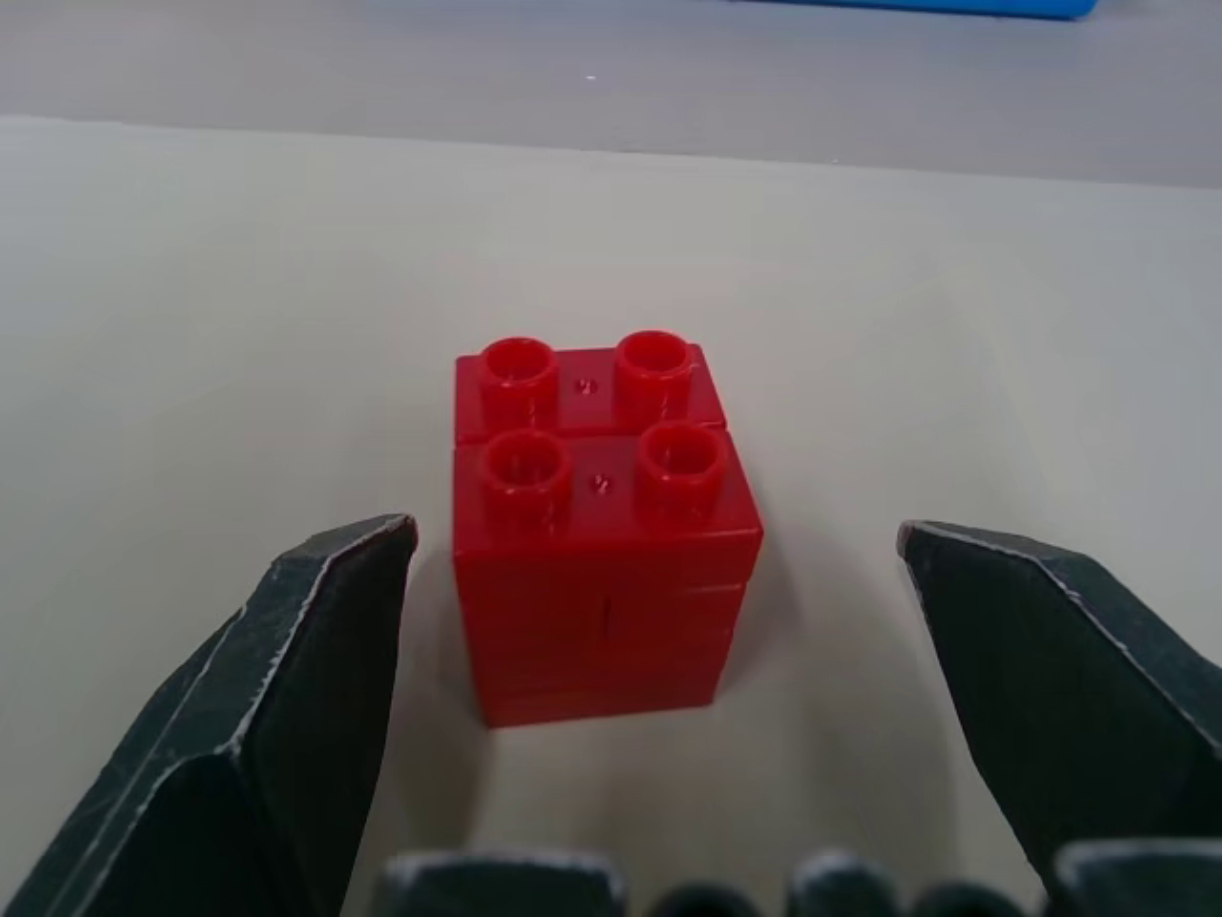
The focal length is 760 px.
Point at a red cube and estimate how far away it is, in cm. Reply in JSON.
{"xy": [604, 554], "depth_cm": 8.1}
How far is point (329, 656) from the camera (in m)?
0.069
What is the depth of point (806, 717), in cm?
10.0
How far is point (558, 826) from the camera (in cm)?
9.2
